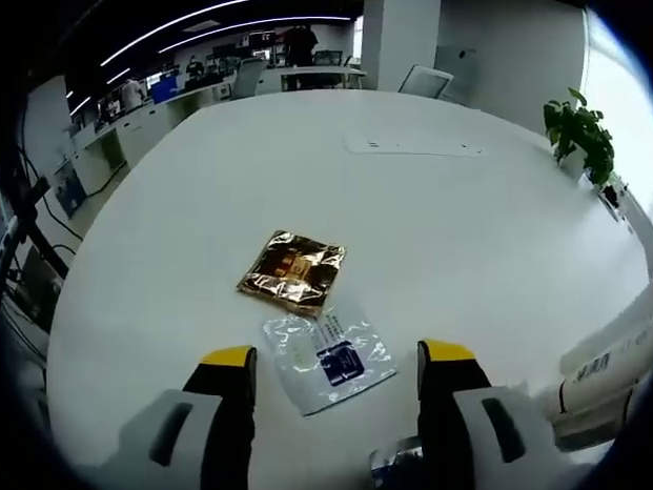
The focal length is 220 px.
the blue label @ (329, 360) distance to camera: 12.0 cm.
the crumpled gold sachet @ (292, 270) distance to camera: 16.1 cm.
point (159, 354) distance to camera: 11.2 cm.
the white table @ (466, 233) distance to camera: 18.7 cm.
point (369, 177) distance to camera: 24.9 cm.
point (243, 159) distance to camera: 29.2 cm.
